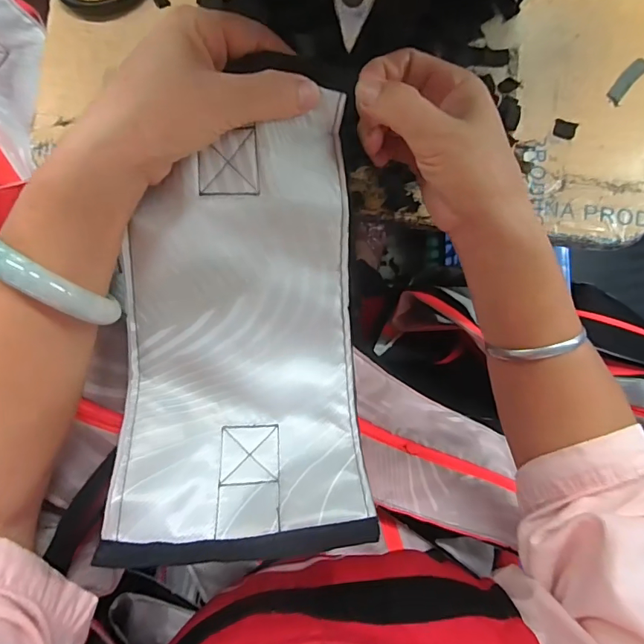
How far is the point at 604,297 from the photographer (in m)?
0.912

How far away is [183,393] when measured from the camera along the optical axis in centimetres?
26.5

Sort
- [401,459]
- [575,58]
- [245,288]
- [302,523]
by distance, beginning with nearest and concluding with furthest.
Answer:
[302,523], [245,288], [575,58], [401,459]

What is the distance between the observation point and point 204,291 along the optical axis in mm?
252

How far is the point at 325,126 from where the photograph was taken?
0.258 m

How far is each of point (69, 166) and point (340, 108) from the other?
0.146 m

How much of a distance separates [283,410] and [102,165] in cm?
16.2

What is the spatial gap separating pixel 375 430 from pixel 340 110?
0.973 feet

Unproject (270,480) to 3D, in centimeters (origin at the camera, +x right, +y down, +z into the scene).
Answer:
(-2.9, 8.8, 24.6)

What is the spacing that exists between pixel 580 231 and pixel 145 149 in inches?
12.25

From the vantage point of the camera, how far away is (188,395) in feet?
0.871

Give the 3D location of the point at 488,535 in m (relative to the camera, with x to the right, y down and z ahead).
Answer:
(0.144, 0.184, 0.379)

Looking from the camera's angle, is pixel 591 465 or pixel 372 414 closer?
pixel 591 465

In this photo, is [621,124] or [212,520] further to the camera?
[621,124]

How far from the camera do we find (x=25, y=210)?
206 millimetres

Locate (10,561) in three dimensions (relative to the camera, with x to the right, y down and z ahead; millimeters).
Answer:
(-153, 118, 217)

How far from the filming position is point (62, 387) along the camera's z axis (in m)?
0.238

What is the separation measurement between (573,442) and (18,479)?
0.319 metres

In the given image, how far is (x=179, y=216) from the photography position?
0.245 m

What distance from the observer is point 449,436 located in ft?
1.485

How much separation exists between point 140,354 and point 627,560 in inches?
11.65

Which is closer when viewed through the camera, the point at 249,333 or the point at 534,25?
the point at 249,333

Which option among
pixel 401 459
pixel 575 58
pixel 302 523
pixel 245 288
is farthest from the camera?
pixel 401 459
